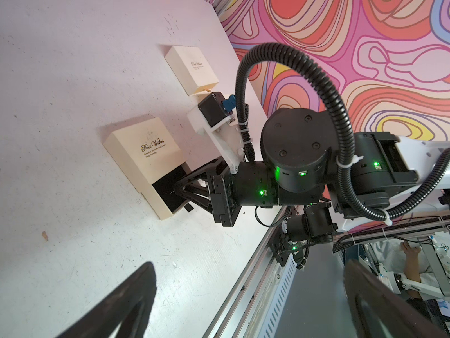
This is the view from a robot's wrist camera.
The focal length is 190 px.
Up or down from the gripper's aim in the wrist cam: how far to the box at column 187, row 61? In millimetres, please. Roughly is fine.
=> Up by 92 millimeters.
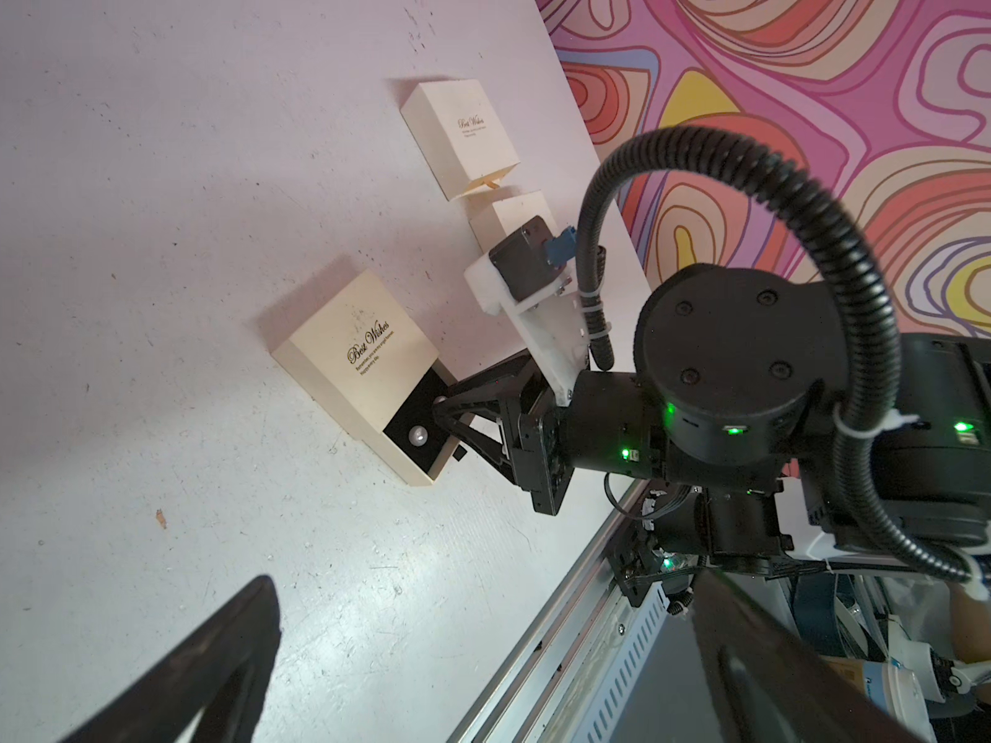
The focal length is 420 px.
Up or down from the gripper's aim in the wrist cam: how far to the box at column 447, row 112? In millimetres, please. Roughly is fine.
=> Up by 109 millimeters.
